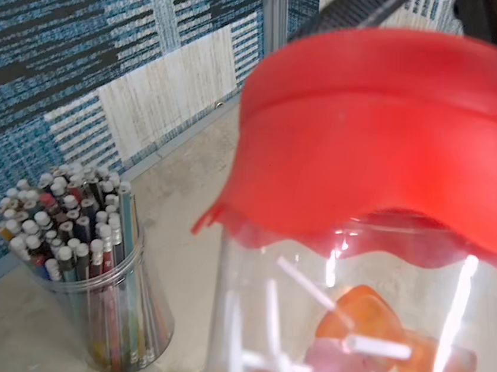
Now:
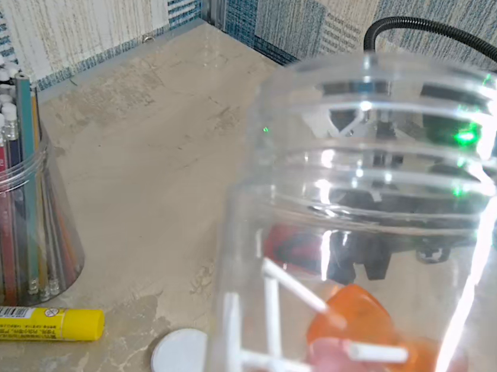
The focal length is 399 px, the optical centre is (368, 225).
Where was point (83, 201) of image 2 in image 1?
[172, 269]
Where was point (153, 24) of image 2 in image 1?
[223, 91]
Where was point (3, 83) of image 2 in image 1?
[109, 193]
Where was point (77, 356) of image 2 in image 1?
out of view
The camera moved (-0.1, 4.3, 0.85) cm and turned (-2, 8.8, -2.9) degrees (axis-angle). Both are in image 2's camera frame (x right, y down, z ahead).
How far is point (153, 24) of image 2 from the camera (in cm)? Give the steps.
Match in image 1: (223, 91)
Lens distortion: small, but non-square pixels can throw off triangulation
Estimated depth ≈ 64.8 cm
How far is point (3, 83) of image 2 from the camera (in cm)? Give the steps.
Match in image 1: (109, 193)
Lens distortion: small, but non-square pixels can throw off triangulation
Estimated depth ≈ 25.9 cm
